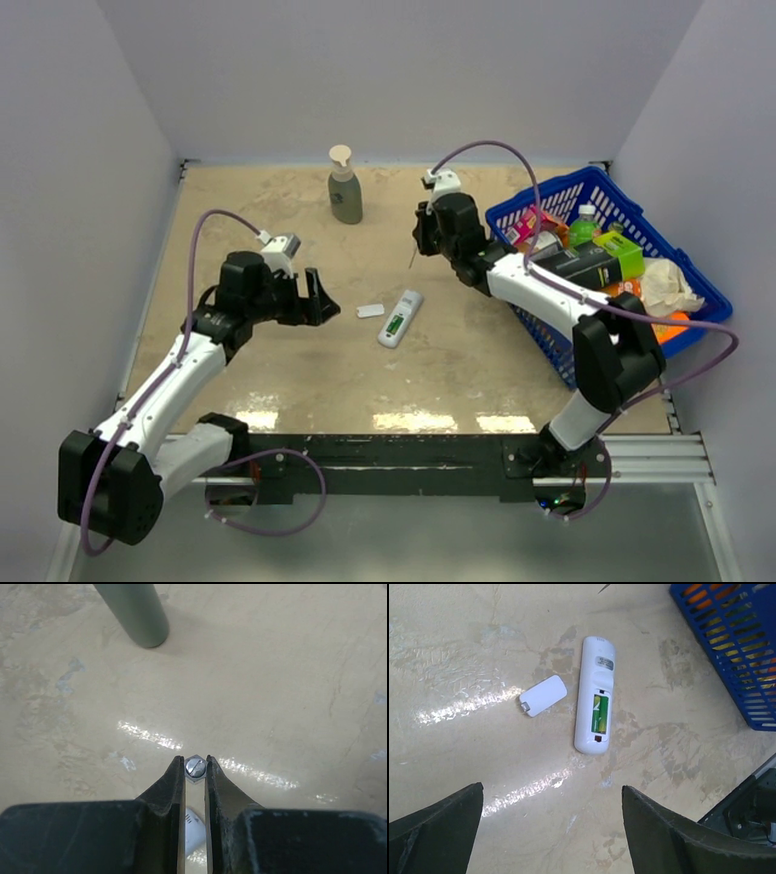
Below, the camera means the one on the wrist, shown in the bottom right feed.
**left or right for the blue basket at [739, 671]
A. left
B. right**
B

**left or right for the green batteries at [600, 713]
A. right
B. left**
A

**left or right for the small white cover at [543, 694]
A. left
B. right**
A

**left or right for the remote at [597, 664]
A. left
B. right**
B

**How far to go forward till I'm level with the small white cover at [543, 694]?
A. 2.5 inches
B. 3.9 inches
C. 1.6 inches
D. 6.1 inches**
D

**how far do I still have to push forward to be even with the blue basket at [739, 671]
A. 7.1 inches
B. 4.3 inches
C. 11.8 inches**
C

